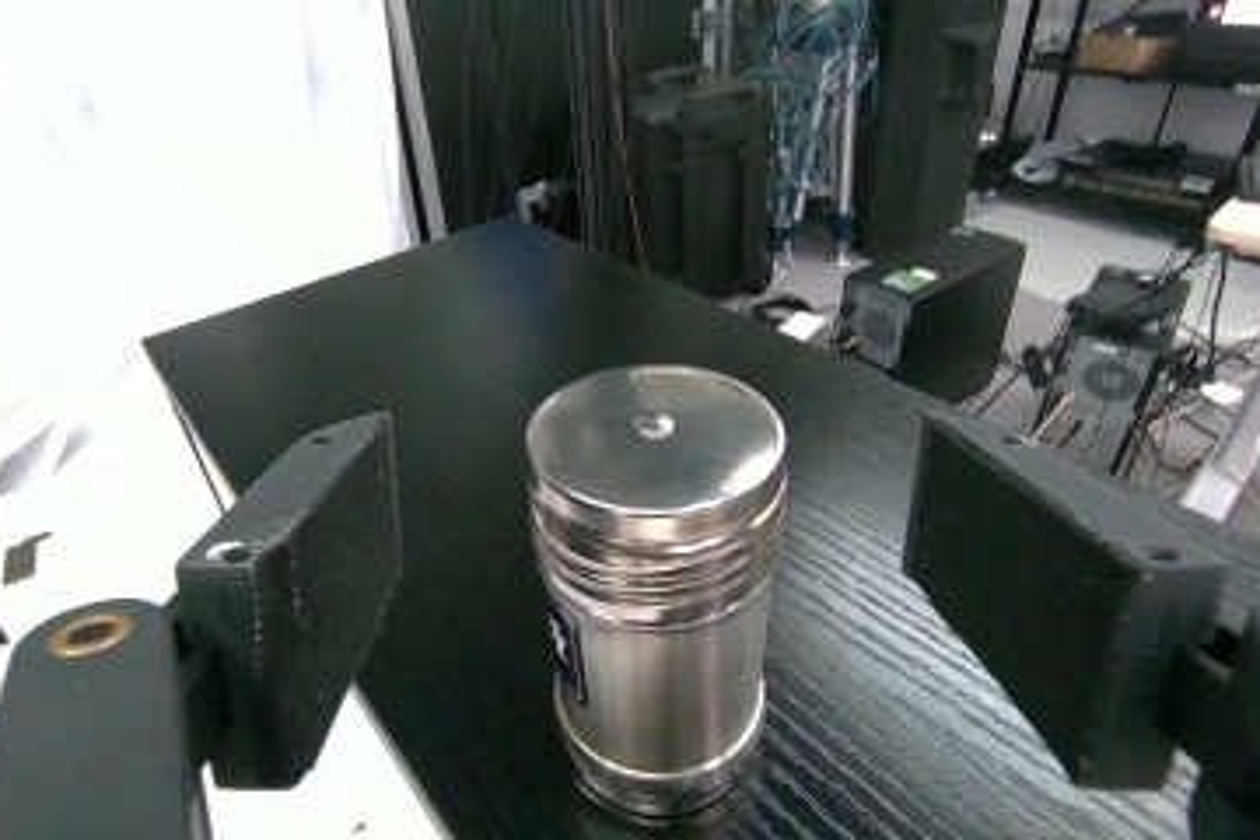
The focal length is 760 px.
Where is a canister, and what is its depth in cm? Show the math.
Position in the image: (656, 596)
Edge pixels: (547, 593), (771, 593)
Apparent size = 771 − 547 = 224 px
Physical size ≈ 3.6 cm
Distance = focal length × physical size ÷ apparent size = 760 × 3.6 ÷ 224 = 12.2 cm
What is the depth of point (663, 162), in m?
1.897
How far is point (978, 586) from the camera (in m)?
0.088
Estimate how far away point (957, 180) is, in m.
2.282
